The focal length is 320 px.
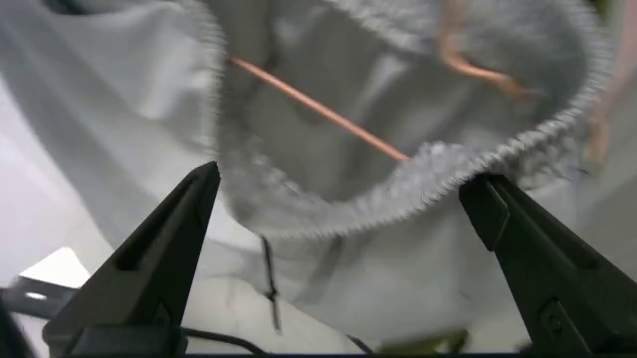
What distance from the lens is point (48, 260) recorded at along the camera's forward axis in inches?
40.91

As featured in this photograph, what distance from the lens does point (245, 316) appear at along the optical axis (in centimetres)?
102.7

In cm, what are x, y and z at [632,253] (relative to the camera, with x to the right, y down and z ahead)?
(94.3, 22.6, 94.4)

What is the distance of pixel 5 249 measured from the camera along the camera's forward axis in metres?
1.04

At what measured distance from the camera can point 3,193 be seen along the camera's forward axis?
3.834 feet

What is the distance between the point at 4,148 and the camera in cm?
129.3

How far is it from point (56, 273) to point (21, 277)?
0.09 meters

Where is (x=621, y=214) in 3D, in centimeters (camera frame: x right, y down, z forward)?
(87.7, 10.6, 91.0)

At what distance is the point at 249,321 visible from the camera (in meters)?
1.02

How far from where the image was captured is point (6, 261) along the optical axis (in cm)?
102.0

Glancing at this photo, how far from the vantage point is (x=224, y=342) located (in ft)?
3.19

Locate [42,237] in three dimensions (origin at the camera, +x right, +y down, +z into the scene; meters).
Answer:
(-0.955, 0.206, 1.086)

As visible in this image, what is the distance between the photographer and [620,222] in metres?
0.92
